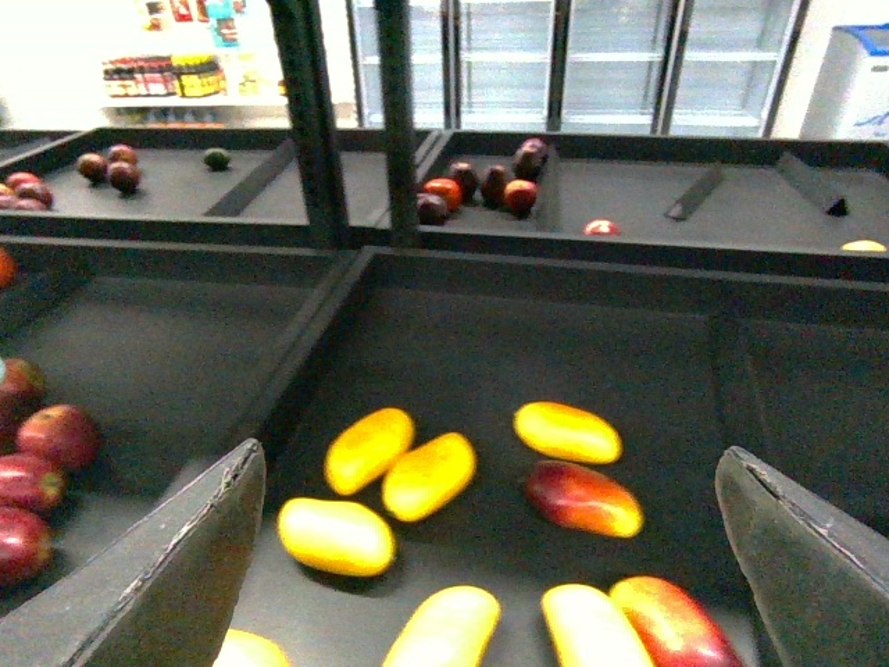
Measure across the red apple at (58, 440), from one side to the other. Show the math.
True span ≈ 6.8 cm
Edge pixels: (51, 459), (72, 406)
Span in the image = √((72 - 51)² + (459 - 406)²) = 57 px
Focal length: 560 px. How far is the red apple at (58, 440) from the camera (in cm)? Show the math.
Distance from the camera = focal length × true span / span in the image = 560 × 6.8 / 57 = 66.8 cm
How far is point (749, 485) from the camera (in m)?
0.090
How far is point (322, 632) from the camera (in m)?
0.477
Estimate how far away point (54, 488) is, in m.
0.580
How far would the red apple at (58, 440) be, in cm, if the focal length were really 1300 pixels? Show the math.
Distance from the camera = focal length × true span / span in the image = 1300 × 6.8 / 57 = 155.1 cm
